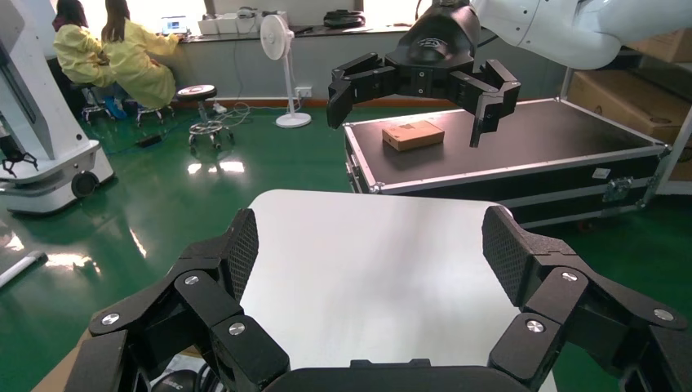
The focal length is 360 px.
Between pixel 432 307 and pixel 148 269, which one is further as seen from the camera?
pixel 148 269

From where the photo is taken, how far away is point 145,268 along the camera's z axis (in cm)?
166.0

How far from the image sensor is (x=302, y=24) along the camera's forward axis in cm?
308.5

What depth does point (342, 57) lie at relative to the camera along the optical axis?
9.996ft

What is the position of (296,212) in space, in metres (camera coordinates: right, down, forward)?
(-0.112, 0.027, 0.792)

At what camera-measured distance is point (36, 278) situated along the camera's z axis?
163.3cm

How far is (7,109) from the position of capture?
1.82 m

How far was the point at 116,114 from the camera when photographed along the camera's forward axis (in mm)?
3349

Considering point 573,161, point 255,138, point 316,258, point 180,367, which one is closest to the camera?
point 180,367

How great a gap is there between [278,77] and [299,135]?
73.2 centimetres

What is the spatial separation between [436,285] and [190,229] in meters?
1.64

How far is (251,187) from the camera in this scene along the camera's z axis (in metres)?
2.22

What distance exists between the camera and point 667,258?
1.52m

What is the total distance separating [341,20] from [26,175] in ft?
7.93

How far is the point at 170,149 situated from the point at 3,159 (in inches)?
38.00

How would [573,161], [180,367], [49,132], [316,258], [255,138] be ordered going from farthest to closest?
[255,138] > [49,132] > [573,161] > [316,258] > [180,367]

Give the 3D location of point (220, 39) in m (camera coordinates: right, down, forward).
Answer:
(-1.102, -1.405, 3.081)

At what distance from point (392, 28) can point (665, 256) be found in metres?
2.39

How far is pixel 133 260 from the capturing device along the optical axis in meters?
1.71

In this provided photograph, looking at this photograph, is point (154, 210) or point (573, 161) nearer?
point (573, 161)

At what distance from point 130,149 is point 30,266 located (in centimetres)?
126.2

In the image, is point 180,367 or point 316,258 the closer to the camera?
point 180,367

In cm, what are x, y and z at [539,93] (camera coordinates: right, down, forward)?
(159.5, -88.5, 291.8)
